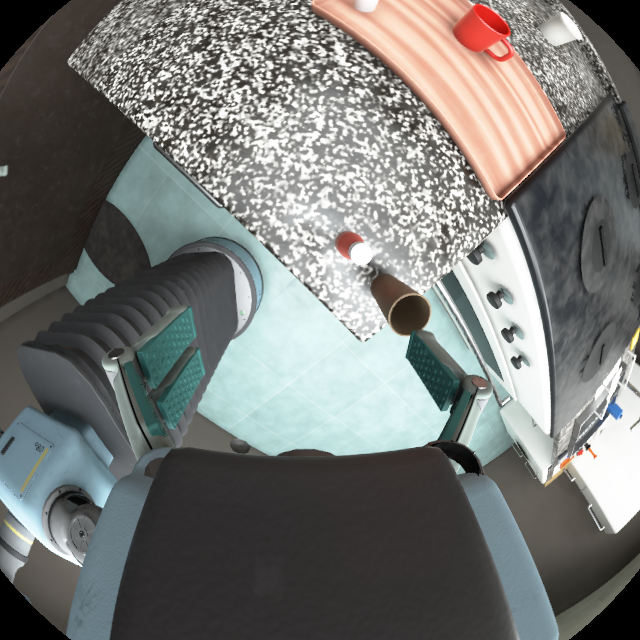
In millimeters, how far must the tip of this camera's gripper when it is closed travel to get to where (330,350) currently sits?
1333

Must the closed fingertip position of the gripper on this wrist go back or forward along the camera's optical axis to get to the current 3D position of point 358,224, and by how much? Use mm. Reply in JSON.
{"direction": "forward", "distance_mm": 199}

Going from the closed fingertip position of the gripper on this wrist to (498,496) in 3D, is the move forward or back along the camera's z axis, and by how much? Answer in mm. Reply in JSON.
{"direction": "back", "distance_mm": 102}

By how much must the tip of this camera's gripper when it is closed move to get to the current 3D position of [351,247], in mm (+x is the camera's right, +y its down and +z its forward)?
(43, -91, 123)

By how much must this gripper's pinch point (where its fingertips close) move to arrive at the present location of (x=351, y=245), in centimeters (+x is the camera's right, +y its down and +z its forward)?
(4.4, -9.5, 12.6)

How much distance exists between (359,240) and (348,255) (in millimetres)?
22

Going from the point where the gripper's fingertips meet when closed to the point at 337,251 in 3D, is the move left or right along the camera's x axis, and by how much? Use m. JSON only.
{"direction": "right", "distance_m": 0.034}

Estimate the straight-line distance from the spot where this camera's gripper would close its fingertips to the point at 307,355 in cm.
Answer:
134.4

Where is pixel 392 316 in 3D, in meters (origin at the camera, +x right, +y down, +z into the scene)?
(0.100, -0.005, 0.328)

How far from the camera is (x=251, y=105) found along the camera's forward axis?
9.60 inches

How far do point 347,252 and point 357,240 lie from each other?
0.02 metres

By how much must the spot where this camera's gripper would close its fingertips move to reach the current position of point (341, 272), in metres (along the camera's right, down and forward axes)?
(0.041, -0.084, 0.228)

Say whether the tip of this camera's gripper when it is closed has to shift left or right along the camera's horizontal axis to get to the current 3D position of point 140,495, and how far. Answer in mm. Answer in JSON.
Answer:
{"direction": "left", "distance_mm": 24}

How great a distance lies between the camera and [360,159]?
0.29m

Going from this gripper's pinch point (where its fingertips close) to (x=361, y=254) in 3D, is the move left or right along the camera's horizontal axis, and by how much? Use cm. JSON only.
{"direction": "right", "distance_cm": 5.3}

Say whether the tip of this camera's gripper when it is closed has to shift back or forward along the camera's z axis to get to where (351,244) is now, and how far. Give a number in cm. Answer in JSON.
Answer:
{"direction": "forward", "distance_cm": 13.2}

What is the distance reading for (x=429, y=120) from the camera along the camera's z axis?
25.9cm

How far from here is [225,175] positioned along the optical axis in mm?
288

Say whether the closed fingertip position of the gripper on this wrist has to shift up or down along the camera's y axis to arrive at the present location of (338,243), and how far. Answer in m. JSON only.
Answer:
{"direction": "up", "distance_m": 0.112}

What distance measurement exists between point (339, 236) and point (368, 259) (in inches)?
3.29
